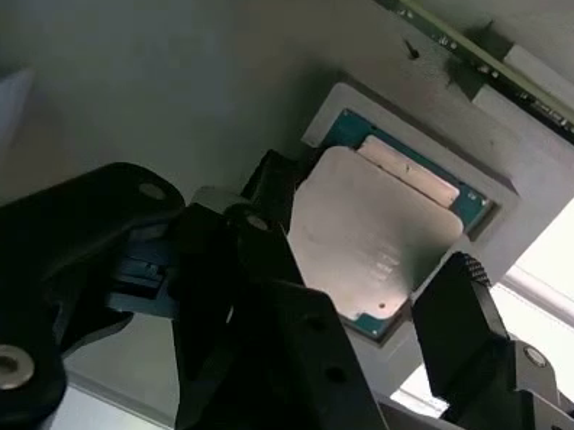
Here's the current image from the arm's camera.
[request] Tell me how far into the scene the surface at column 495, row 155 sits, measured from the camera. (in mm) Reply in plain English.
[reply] The surface at column 495, row 155 lies at roughly 153 mm from the camera.
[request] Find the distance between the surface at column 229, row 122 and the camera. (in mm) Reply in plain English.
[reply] The distance from the camera to the surface at column 229, row 122 is 157 mm.
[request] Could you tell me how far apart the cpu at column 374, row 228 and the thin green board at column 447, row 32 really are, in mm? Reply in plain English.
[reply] distance from the cpu at column 374, row 228 to the thin green board at column 447, row 32 is roughly 53 mm
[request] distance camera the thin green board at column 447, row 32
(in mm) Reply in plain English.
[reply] The camera's distance to the thin green board at column 447, row 32 comes out to 117 mm.
